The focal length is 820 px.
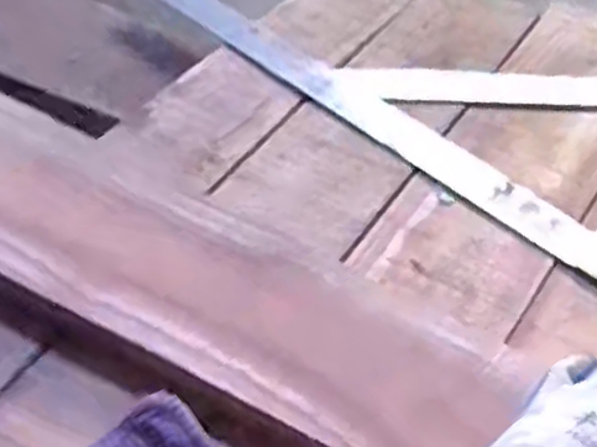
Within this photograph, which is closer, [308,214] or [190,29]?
[308,214]

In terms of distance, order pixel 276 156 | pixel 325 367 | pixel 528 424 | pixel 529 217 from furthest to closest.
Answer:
pixel 276 156 → pixel 529 217 → pixel 325 367 → pixel 528 424

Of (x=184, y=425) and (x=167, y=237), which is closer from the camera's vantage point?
(x=184, y=425)

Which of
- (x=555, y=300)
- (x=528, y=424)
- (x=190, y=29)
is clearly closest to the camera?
(x=528, y=424)

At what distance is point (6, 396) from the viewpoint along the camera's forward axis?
0.54 metres

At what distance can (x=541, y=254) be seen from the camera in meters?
0.60

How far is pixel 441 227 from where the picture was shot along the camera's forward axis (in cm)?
62.7

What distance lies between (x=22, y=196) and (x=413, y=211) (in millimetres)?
284

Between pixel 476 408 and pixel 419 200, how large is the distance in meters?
0.22

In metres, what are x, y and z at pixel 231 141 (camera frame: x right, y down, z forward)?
(-0.054, -0.068, 0.721)

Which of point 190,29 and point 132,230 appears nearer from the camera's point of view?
point 132,230

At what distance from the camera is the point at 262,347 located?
20.15 inches

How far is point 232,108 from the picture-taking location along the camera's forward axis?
2.479 ft

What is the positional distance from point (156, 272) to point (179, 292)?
0.02m

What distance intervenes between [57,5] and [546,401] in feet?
2.33

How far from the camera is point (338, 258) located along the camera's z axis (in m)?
0.60

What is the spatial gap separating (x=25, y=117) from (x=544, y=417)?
45.4 cm

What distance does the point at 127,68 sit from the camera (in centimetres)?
85.2

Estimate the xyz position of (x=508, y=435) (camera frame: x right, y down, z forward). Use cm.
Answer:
(11.6, 11.7, 43.4)

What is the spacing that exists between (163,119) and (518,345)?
0.37m

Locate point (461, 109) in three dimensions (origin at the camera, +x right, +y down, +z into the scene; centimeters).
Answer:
(14.8, -10.3, 74.0)

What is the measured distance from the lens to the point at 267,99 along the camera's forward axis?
0.76m

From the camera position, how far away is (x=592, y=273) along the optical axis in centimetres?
59.0
